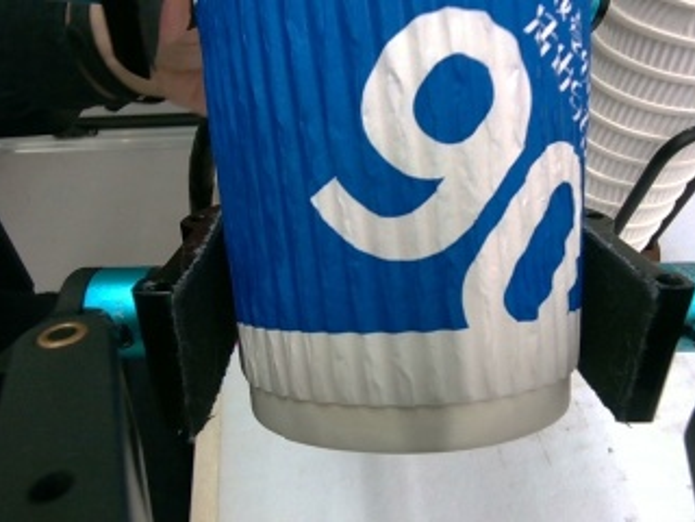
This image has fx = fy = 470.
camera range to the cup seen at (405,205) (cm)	7.0
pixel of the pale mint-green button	Not found
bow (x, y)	Bow not visible
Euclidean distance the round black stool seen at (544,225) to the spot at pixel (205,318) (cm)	Not found
